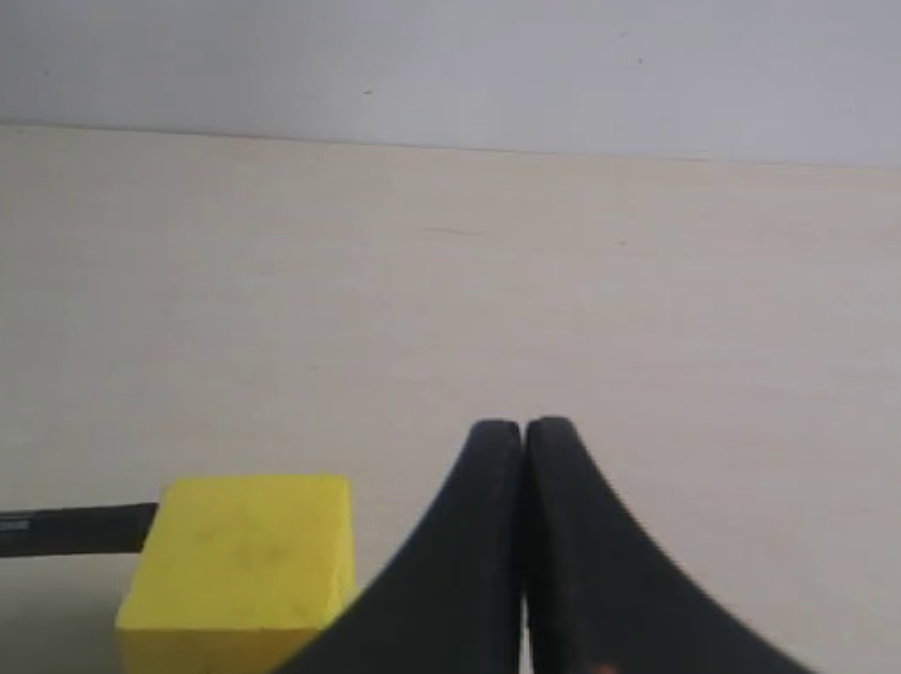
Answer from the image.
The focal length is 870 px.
- If the end effector should aim straight at the yellow cube, what in-plane move is needed?
- Move 72 mm to the left and 88 mm down to align with the yellow cube.
- If the end effector should aim straight at the marker, what in-plane move is needed?
- Move 133 mm to the left and 91 mm down to align with the marker.
- How far ahead of the fingertips is the marker, measured along the gripper's pointing direction?
- The marker: 107 mm.
- How far should the end effector advance along its axis to be level with the yellow cube?
- 87 mm or so.
